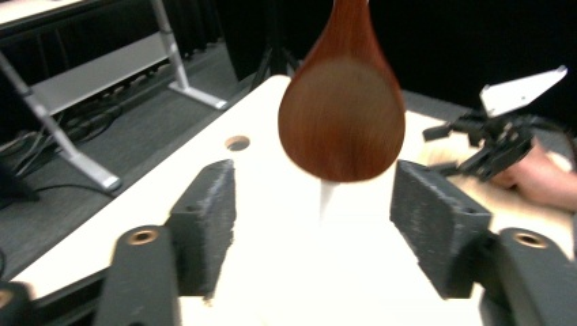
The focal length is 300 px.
- What depth would a depth sensor at the camera report for the surface at column 161, row 179?
- That's 0.50 meters.
- Could you estimate how much farther the surface at column 177, row 72 is from the camera than the surface at column 86, row 175?
- I'd say 0.36 meters.
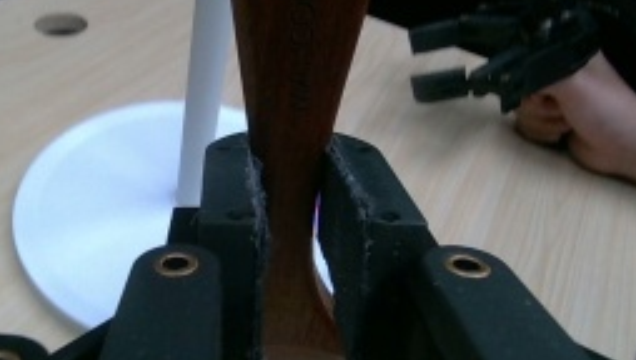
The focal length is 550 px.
- What depth would a depth sensor at the camera report for the surface at column 256, row 103?
- That's 0.09 meters.
- Could you estimate how much farther the surface at column 391, row 61 is from the camera than the surface at column 184, row 303?
- I'd say 0.49 meters.
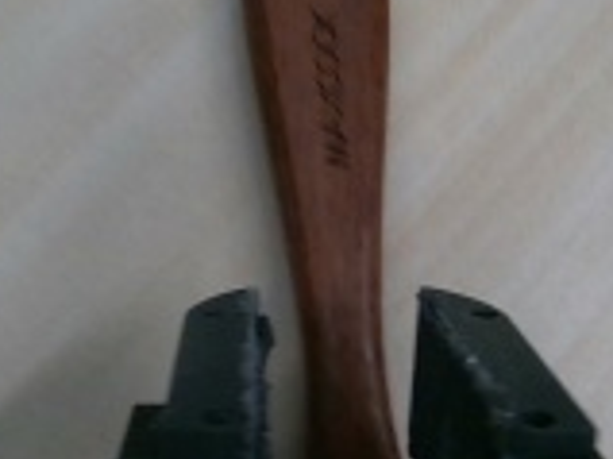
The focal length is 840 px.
- What depth would a depth sensor at the camera report for the surface at column 387, row 202?
- That's 0.14 meters.
- Could you estimate how much farther the surface at column 121, row 5 is from the camera than the surface at column 522, row 387?
- I'd say 0.06 meters.
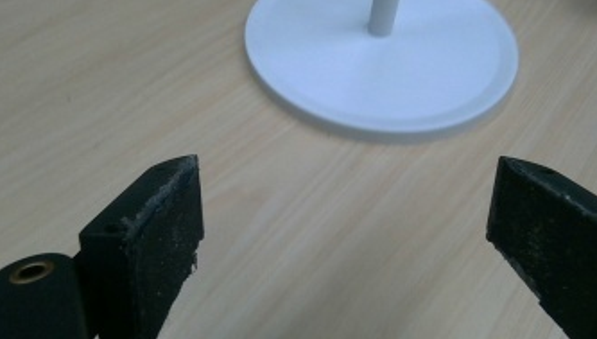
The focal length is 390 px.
- What depth would a depth sensor at the camera report for the surface at column 443, row 298?
- That's 0.19 meters.
- Could you estimate how much farther the surface at column 77, row 130 is from the camera than the surface at column 13, row 311?
- I'd say 0.20 meters.
